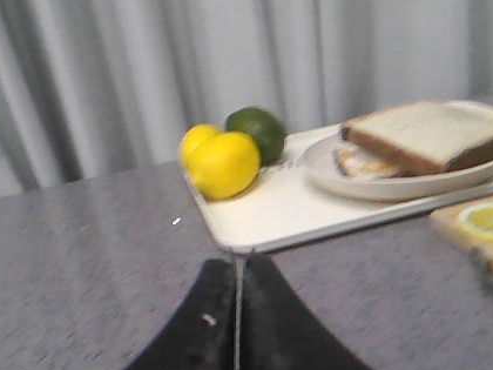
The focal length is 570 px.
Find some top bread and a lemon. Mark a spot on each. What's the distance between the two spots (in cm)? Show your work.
Top bread: pixel (425, 136), depth: about 50.0 cm
Lemon: pixel (224, 163), depth: about 55.0 cm
Gap in the image plane: about 17.6 cm
Depth gap = 55.0 - 50.0 = 5.0 cm
Straight-line distance = sqrt(gap in the image plane^2 + depth gap^2) = sqrt(17.6^2 + 5.0^2) = 18.3 cm
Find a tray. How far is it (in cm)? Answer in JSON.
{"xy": [284, 210], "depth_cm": 52.4}
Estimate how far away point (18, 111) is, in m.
0.695
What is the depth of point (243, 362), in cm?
10.8
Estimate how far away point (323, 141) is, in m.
0.612
